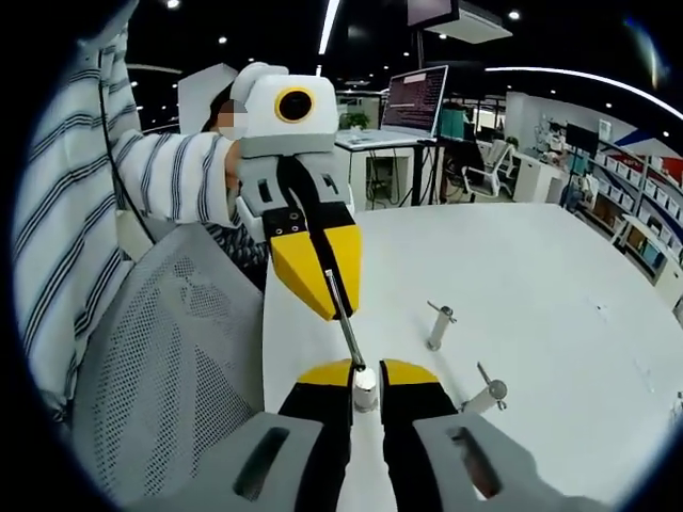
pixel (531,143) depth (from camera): 139.3 inches.
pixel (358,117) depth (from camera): 105.6 inches.
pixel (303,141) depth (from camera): 5.8 inches.
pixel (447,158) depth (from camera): 80.3 inches.
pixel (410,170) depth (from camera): 78.0 inches.
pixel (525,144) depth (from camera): 145.9 inches.
